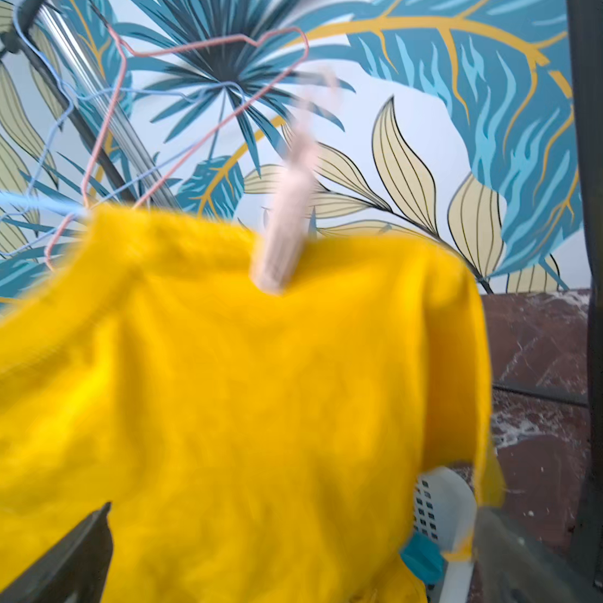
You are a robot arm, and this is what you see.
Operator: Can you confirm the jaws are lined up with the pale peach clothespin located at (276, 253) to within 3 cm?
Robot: no
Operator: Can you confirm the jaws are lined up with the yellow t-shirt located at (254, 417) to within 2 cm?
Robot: no
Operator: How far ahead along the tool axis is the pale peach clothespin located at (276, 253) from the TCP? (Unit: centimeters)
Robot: Approximately 8 cm.
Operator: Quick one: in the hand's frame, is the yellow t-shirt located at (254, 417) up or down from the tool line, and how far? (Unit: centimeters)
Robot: It's 4 cm down in the gripper's frame.
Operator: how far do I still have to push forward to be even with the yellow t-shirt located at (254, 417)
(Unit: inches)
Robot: Around 3 in to go.
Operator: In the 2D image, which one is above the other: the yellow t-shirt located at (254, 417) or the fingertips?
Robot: In the 2D image, the yellow t-shirt located at (254, 417) is above the fingertips.
